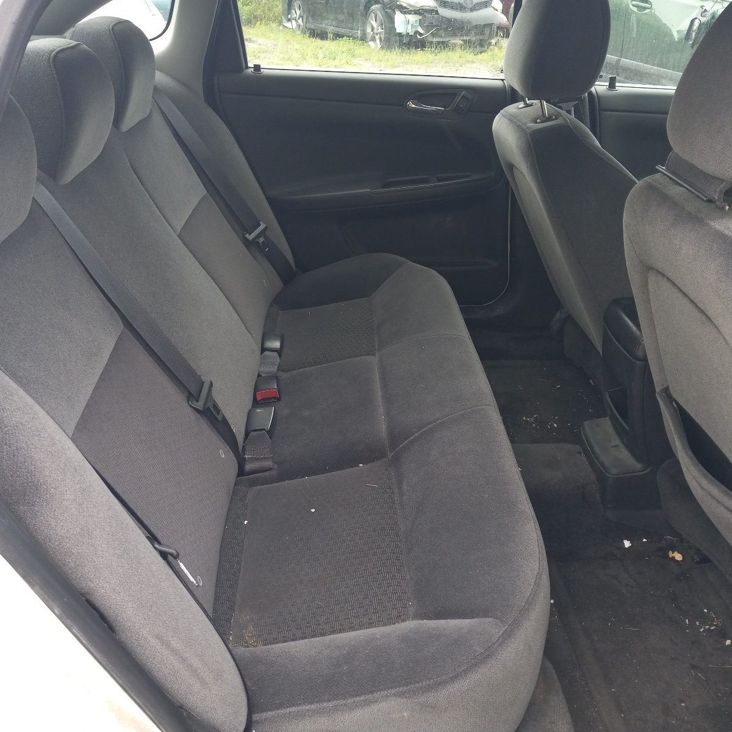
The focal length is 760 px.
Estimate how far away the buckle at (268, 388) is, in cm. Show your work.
Edges: (267, 375), (267, 402)
Actual span ≈ 5.4 cm
Apparent span = 402 − 375 = 27 px
Distance from the camera = focal length × actual span / apparent span = 760 × 5.4 / 27 = 152.0 cm
